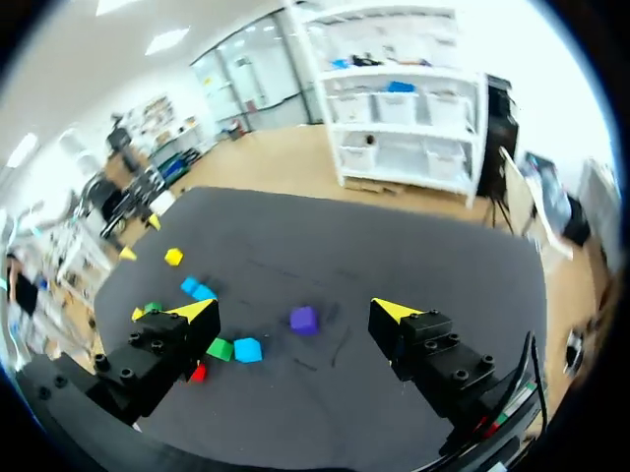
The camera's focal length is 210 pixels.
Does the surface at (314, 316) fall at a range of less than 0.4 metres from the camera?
Yes

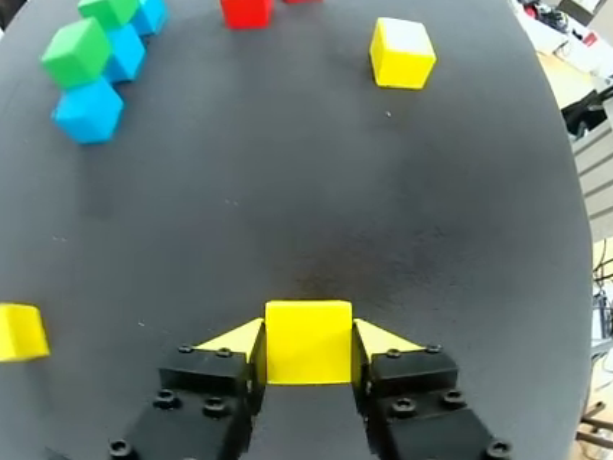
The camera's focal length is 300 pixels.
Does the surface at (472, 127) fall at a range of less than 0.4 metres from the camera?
Yes

